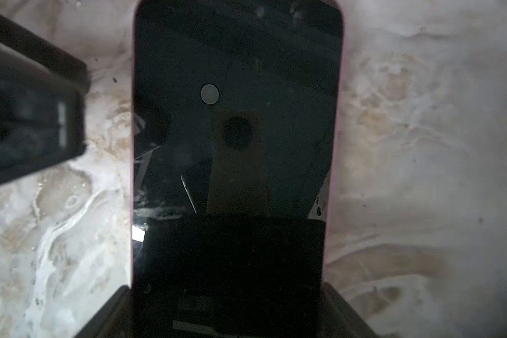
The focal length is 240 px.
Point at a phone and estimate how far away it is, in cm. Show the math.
Location: (238, 53)
Edges: (132, 180), (329, 184)
Apparent size = √((329 - 132)² + (184 - 180)²) = 197 px
Physical size ≈ 7.2 cm
Distance = focal length × physical size / apparent size = 240 × 7.2 / 197 = 8.8 cm
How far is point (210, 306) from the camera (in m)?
0.090
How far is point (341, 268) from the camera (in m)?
0.095
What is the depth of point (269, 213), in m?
0.088
